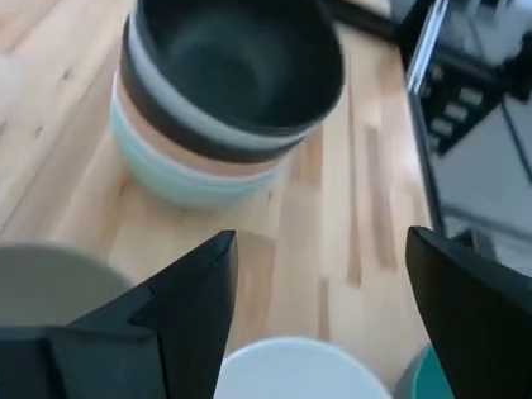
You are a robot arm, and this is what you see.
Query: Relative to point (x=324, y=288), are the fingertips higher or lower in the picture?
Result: Higher
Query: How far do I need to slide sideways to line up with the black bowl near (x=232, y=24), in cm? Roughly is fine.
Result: Left by 5 centimeters
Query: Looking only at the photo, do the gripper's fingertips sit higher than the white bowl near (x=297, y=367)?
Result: Yes
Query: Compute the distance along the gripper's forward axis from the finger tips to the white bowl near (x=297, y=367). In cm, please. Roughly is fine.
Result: 11 centimeters
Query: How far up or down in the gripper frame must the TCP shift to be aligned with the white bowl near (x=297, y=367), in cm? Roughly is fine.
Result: Down by 15 centimeters
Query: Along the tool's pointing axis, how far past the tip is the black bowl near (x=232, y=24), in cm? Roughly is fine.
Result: 27 centimeters
